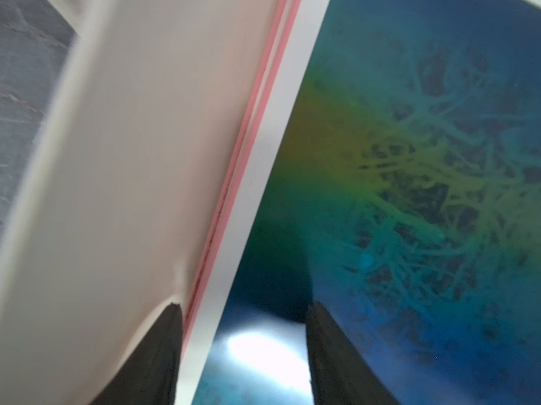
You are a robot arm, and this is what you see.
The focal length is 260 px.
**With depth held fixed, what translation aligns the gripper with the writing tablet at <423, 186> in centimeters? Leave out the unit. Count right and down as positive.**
[7.2, -4.0]

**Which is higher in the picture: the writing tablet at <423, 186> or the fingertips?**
The writing tablet at <423, 186>

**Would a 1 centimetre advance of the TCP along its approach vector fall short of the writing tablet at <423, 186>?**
Yes

